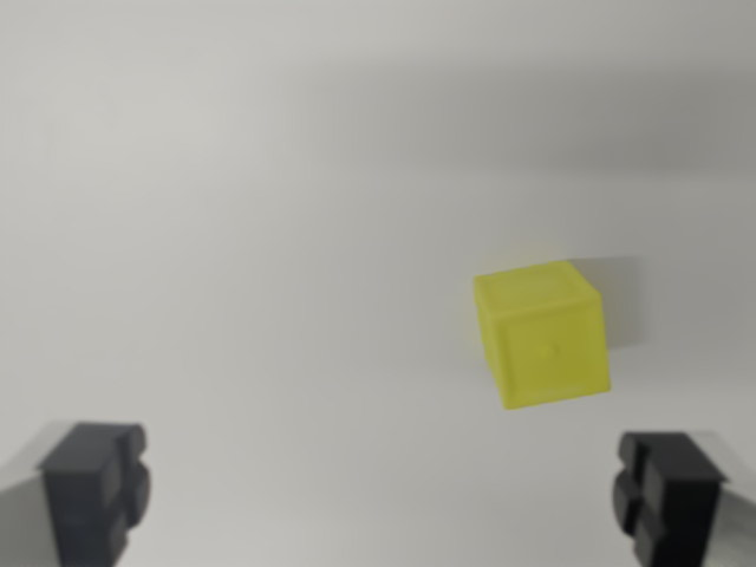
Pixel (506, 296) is 34 mm above the work surface.
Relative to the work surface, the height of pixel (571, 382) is 51 mm.
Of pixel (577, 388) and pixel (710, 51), pixel (577, 388) is higher.
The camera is 320 mm above the work surface.
